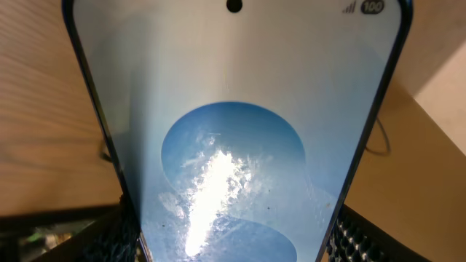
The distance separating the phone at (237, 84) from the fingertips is 0.056 m.
